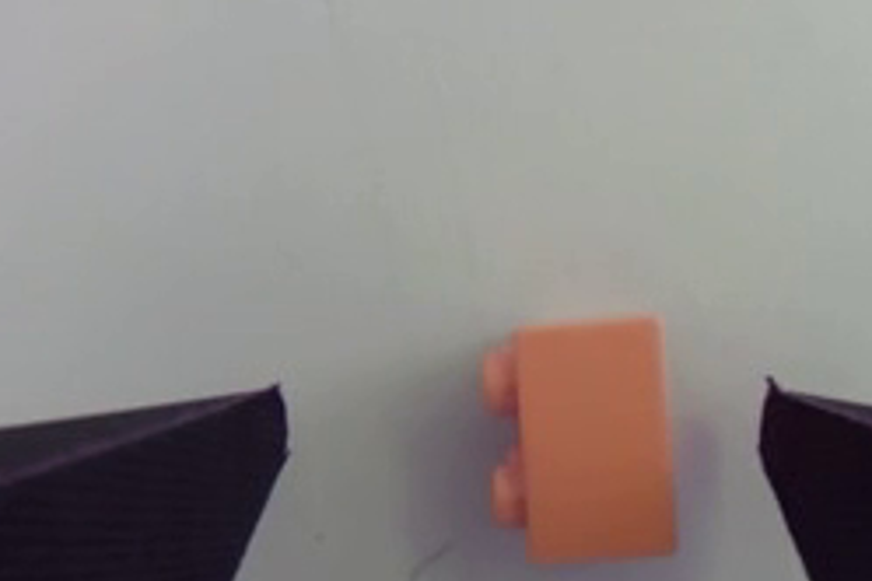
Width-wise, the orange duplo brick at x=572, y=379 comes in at 2 cm.
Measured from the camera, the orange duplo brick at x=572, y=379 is 10 cm away.
